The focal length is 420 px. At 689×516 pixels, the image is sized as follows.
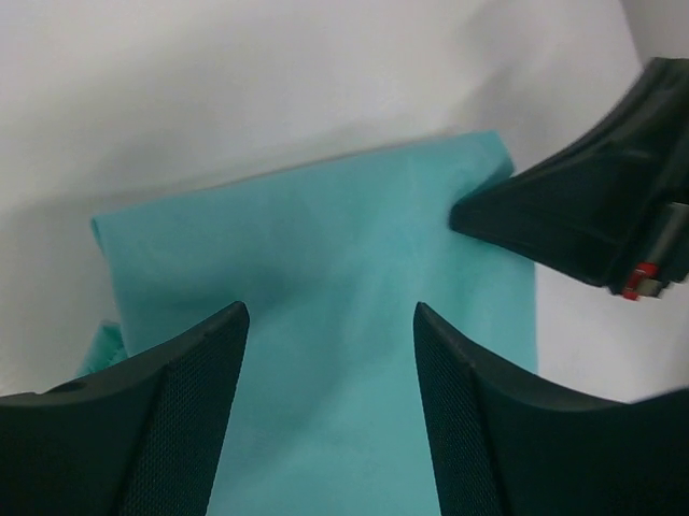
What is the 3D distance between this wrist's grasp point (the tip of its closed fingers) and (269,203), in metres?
0.054

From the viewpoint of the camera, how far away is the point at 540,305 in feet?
1.108

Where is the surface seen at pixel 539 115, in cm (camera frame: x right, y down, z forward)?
(16.1, -12.1, 34.6)

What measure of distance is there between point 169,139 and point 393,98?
136 millimetres

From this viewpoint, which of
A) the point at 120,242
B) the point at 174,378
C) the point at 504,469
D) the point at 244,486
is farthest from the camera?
the point at 244,486

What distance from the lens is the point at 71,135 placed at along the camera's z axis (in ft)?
0.522

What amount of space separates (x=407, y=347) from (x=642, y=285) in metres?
0.111

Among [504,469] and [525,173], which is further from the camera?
[525,173]

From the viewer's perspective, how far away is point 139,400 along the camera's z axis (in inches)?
2.88

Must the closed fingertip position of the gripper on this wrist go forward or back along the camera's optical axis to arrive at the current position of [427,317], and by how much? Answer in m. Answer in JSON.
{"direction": "back", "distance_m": 0.022}

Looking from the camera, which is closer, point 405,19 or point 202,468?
point 202,468

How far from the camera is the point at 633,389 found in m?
0.433

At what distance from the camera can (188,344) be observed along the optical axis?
102mm

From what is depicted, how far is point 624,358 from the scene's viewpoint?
0.423 m

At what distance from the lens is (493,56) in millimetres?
312

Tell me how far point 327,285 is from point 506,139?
8.30 inches

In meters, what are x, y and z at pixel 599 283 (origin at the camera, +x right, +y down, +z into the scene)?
(0.124, 0.010, 0.205)

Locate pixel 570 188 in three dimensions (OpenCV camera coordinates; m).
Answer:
(0.109, -0.035, 0.202)

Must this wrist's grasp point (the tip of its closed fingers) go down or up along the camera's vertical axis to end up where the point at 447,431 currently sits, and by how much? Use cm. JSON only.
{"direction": "down", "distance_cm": 2.4}

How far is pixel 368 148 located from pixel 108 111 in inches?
5.18

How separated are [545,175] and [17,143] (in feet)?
0.730

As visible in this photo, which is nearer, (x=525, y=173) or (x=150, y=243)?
(x=150, y=243)

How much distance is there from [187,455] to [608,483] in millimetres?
84

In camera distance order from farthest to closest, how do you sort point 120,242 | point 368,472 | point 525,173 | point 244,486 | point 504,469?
1. point 525,173
2. point 368,472
3. point 244,486
4. point 120,242
5. point 504,469

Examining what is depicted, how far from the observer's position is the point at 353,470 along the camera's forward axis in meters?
0.192

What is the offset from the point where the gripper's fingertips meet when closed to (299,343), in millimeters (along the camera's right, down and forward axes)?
(-13, 18, 30)

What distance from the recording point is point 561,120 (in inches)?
14.39
